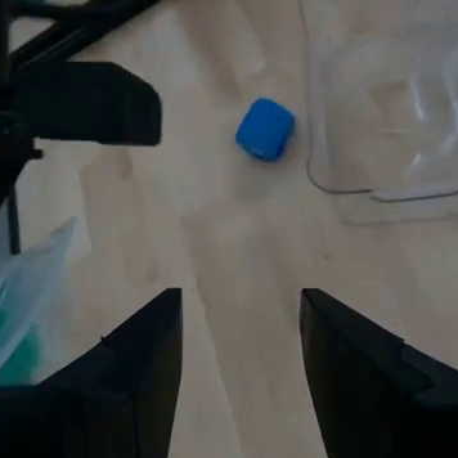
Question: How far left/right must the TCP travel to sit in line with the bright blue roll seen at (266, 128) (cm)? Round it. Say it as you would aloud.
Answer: Right by six centimetres

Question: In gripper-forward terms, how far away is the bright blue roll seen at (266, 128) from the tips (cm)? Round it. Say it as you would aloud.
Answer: Thirty-seven centimetres

